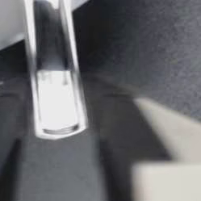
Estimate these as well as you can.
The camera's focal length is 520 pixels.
Which is farther from the spot the photo was taken from, pixel column 5, row 72 or pixel column 11, row 22? -> pixel column 5, row 72
How far does pixel column 174, row 58 lie from the point of view of this shot in mm? A rough figure will do. -> 159 millimeters
What's the depth of pixel column 142, row 24 in this frame in mm? A rough figure will do. -> 153 millimeters
Judging by depth only, is pixel column 54, row 190 nearer to the viewer than pixel column 165, row 26? Yes or no? -> no
Pixel column 165, row 26 and pixel column 121, row 69: distance in mm? A rough figure will do. -> 19 millimeters
How far is pixel column 121, row 69 from where the picture was taken in mm? A rough figure will do. -> 159 millimeters
how far is pixel column 174, row 58 from pixel column 142, row 24 in real life
I need it in mm. A rough figure will do. -> 15 millimeters
